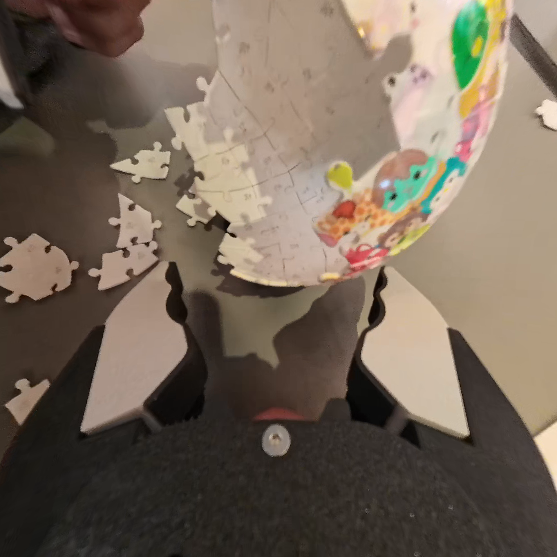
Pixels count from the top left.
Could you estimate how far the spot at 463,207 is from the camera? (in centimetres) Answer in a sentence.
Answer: From the lens, the spot at 463,207 is about 16.9 centimetres away.
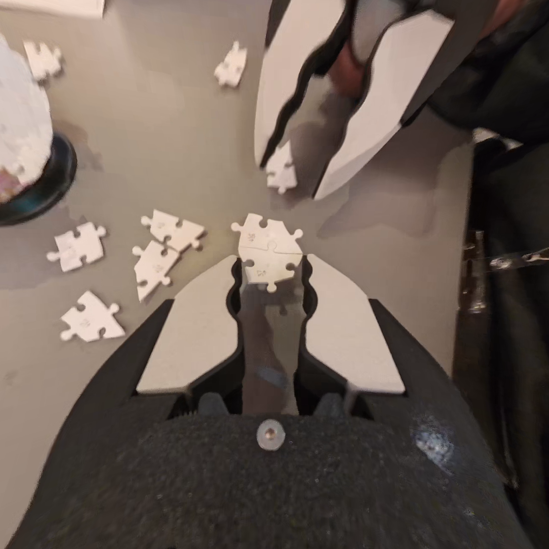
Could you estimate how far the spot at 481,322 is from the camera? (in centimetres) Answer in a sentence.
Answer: From the lens, the spot at 481,322 is about 17.3 centimetres away.
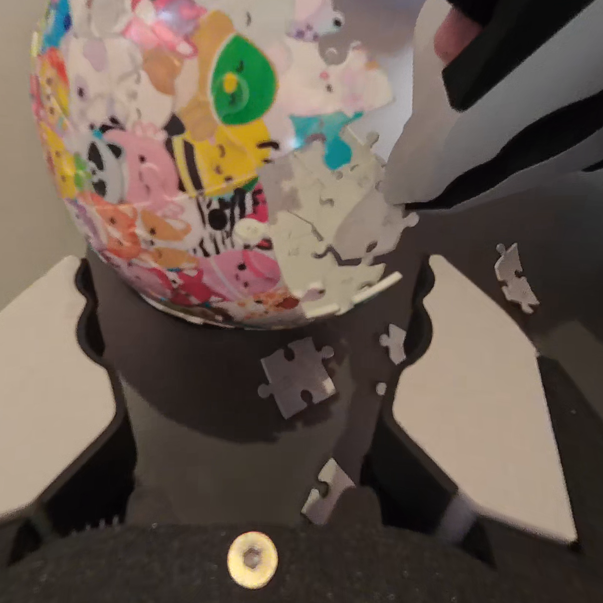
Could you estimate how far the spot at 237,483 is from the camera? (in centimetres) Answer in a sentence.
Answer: From the lens, the spot at 237,483 is about 15.1 centimetres away.
